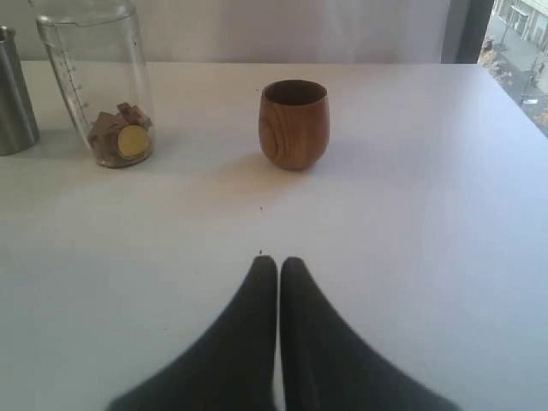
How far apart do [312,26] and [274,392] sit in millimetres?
581

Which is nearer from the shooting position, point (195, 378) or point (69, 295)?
point (195, 378)

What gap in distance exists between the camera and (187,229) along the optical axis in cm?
37.8

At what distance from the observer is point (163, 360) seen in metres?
0.27

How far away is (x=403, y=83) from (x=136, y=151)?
0.42m

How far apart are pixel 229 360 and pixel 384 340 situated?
0.791ft

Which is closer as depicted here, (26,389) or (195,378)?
(195,378)

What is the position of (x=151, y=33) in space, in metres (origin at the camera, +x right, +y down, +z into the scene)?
(-0.201, -0.252, 0.700)

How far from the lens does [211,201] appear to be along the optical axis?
41.2 cm

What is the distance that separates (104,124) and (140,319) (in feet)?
0.71

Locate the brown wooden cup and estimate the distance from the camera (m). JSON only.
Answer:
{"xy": [293, 124], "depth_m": 0.408}

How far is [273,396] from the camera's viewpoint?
25.6 cm

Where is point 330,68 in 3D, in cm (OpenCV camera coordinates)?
(9.7, -19.7, 70.7)

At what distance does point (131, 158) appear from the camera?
46.0cm

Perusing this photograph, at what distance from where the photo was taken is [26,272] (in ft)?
1.11

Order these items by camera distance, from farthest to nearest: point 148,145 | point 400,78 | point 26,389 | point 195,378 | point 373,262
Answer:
1. point 400,78
2. point 148,145
3. point 373,262
4. point 26,389
5. point 195,378

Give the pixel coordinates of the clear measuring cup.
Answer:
[98,86]

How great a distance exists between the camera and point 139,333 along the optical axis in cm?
29.1

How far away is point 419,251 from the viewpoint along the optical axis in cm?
35.2
